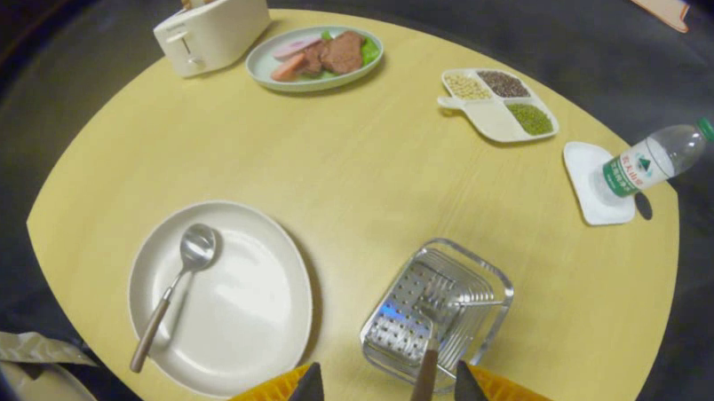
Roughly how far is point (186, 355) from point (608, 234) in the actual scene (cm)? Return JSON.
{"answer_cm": 53.7}

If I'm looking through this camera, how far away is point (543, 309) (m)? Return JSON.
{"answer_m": 0.243}

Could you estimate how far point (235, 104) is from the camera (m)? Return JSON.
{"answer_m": 0.380}

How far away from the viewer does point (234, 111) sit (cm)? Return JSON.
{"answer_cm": 37.4}

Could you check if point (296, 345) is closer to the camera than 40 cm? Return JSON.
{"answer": true}

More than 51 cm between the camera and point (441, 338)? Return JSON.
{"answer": false}

